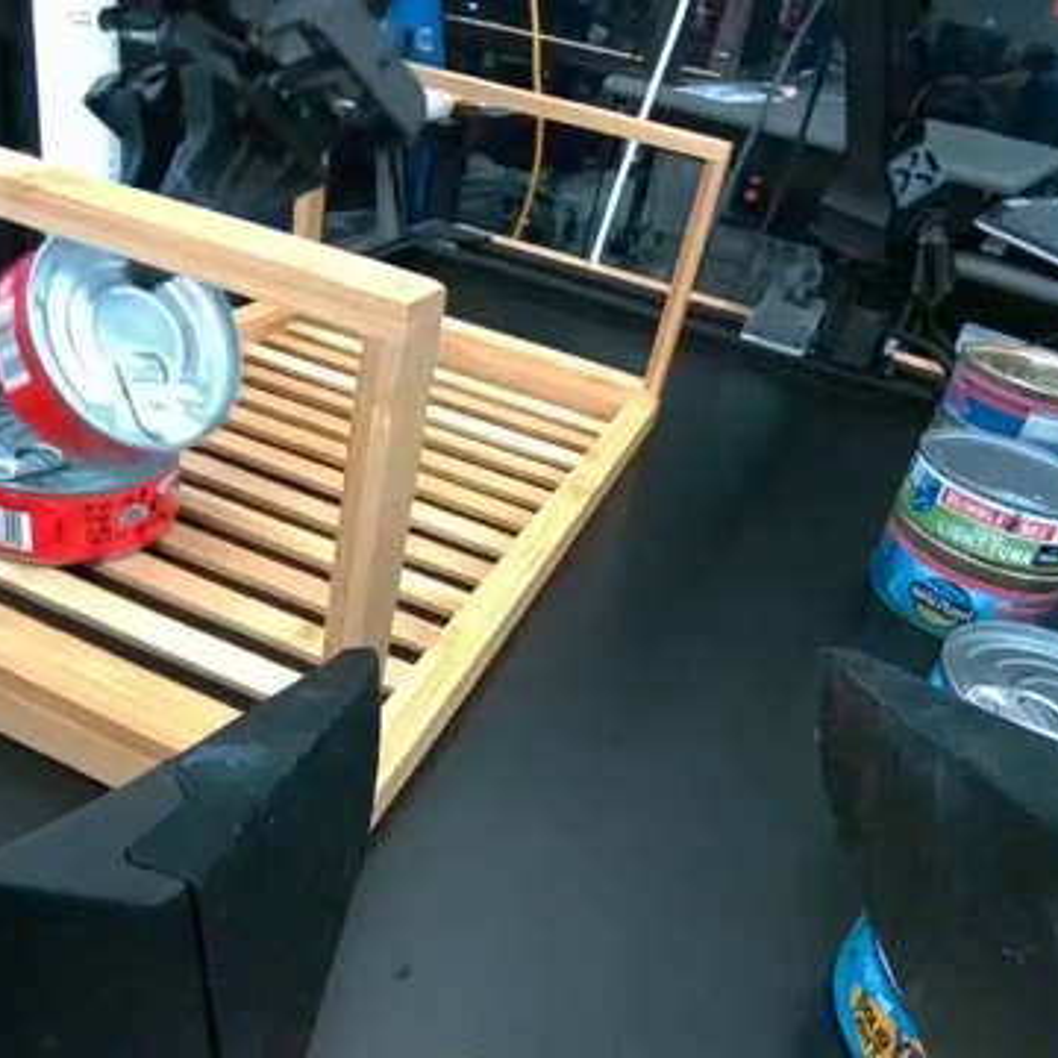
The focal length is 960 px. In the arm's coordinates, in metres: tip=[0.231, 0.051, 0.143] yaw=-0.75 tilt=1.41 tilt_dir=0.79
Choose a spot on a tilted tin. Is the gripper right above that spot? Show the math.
Tilted tin: pixel (119, 336)
Going straight down, the gripper lands: below the picture
Offset right in the picture ≈ -0.131 m
Offset up in the picture ≈ 0.230 m
Picture right, in the arm's axes = (cos(yaw), sin(yaw)) = (cos(-0.75), sin(-0.75)) = (0.732, -0.682)
Picture up, in the arm's axes = (-sin(yaw), cos(yaw)) = (0.682, 0.732)
Move = offset right * picture right + offset up * picture up = -0.131 * (0.732, -0.682) + 0.230 * (0.682, 0.732) = (0.061, 0.258) m
Goal = tip + move = (0.231, 0.051) + (0.061, 0.258) = (0.292, 0.309) m
Length of the move = sqrt(0.061^2 + 0.258^2) = 0.265 m
Lined up (within 0.02 m)? 0.265 >= 0.02, so no
